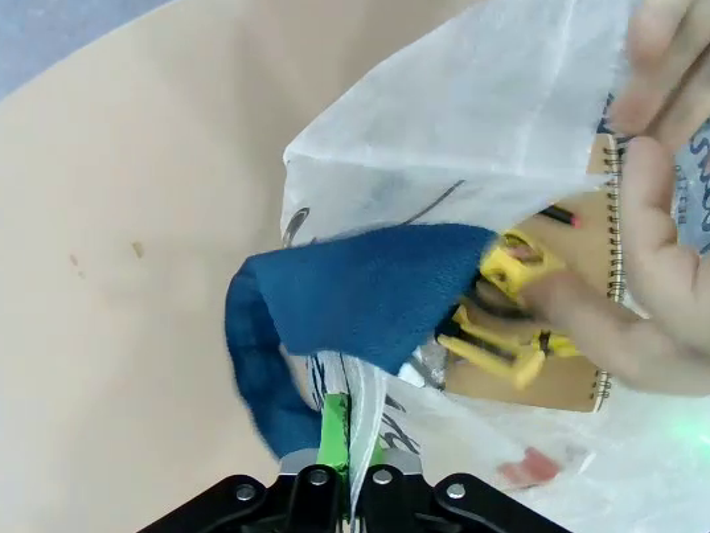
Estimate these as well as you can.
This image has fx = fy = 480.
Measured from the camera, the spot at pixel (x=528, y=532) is 82mm away.
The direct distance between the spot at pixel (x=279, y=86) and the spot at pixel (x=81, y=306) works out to 246mm.
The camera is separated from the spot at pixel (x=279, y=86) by 379mm.
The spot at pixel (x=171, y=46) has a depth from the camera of 362mm.
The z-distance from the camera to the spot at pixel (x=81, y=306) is 352mm.
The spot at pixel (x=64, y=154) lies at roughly 348mm from the camera.
